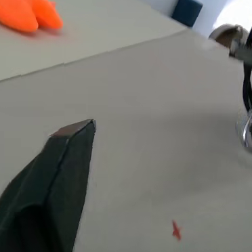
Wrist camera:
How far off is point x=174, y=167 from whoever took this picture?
around 25.5 centimeters
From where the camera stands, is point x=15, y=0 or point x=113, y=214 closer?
point x=113, y=214
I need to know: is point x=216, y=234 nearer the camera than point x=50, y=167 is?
no
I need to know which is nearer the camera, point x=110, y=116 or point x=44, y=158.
point x=44, y=158
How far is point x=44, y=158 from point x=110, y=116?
around 21.5 centimeters
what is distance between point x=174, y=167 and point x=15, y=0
around 29.6 centimeters
